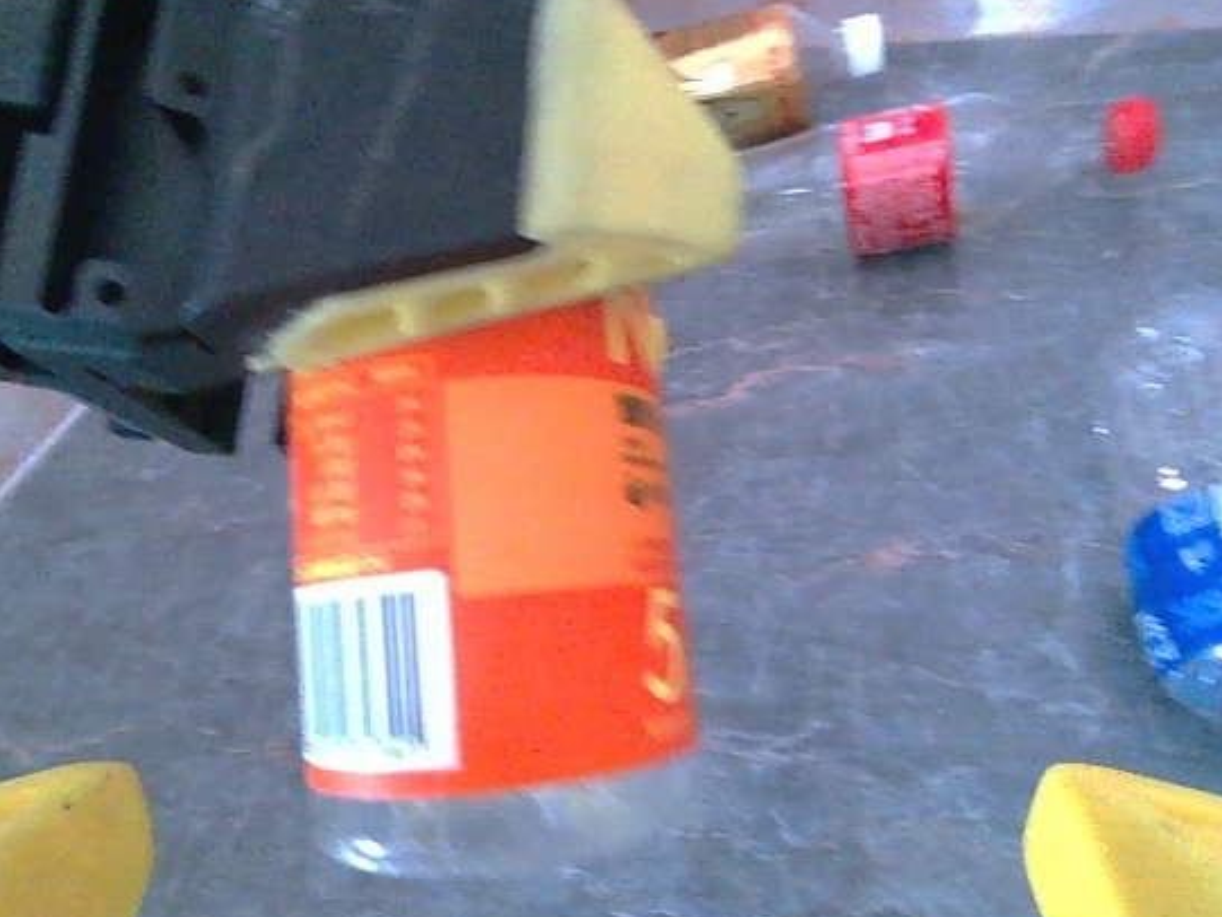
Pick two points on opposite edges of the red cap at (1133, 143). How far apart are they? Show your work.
Physical size ~ 3.0 cm
Endpoints: (1133, 98), (1133, 172)
Size in pixels = 172 - 98 = 74 px
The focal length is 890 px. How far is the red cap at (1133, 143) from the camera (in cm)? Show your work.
Distance = focal length * physical size / size in pixels = 890 * 3.0 / 74 = 36.1 cm
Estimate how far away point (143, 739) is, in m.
0.412
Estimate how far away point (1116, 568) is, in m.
0.303
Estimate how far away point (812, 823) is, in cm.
28.9
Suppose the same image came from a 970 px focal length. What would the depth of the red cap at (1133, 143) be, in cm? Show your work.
Distance = focal length * physical size / size in pixels = 970 * 3.0 / 74 = 39.3 cm
